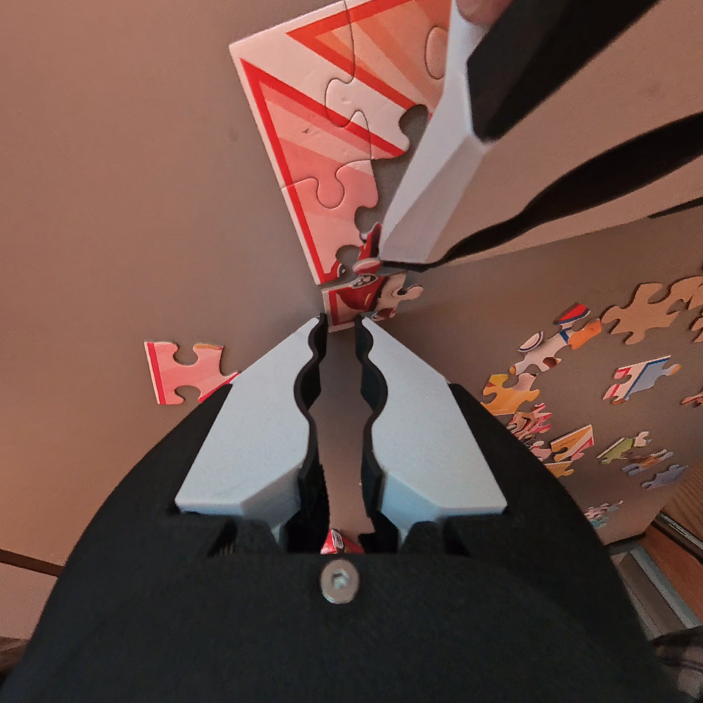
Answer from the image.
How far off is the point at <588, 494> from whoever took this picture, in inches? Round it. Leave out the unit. 14
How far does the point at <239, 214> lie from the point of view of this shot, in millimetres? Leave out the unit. 118
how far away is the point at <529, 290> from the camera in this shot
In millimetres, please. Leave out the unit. 166
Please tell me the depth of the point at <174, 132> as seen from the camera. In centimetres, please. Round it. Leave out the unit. 10
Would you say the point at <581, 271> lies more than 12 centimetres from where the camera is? yes
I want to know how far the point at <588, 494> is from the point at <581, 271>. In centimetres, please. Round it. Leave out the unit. 32
